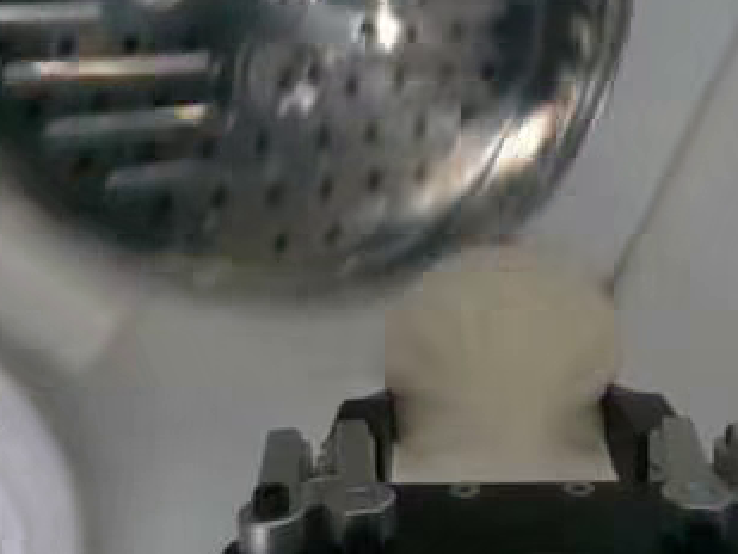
(1) Let me check the distance from the shiny steamer @ (235,5) to the white plate @ (8,490).
A) 171 millimetres
B) 504 millimetres
C) 294 millimetres
Solution: C)
(2) Would the shiny steamer @ (235,5) be more than 870 millimetres from the camera in this shot?
A) No
B) Yes
Solution: A)
(3) Is the white plate @ (8,490) at less than 700 millimetres from the camera?
A) Yes
B) No
Solution: A)
(4) Looking at this photo, is point (41,216) farther from the camera than point (700,185)?
A) No
B) Yes
Solution: A)
(5) Find which of point (237,454) and point (648,34) lies farther from the camera.
A) point (237,454)
B) point (648,34)
Solution: B)
(6) Ranking point (68,476) and point (345,146) by distance from the camera, which comes out farther?
A) point (68,476)
B) point (345,146)
Solution: A)
(7) what is distance of point (123,545) to the camera
A) 499 millimetres
B) 815 millimetres
C) 305 millimetres
Solution: A)
